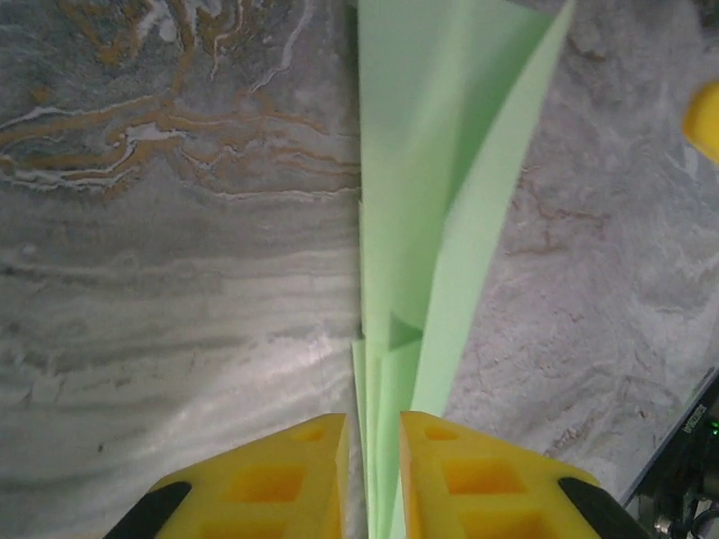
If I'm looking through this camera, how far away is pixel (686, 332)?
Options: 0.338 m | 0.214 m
0.338 m
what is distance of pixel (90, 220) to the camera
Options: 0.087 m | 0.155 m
0.087 m
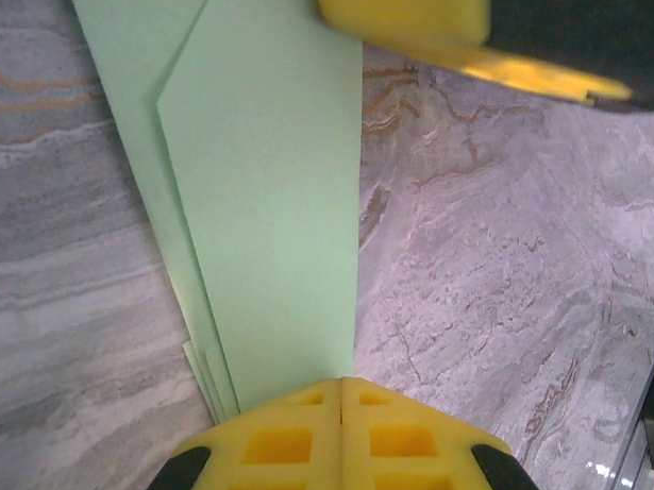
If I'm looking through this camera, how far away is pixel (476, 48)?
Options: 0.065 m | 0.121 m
0.065 m
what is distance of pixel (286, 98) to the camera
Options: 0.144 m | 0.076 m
0.076 m
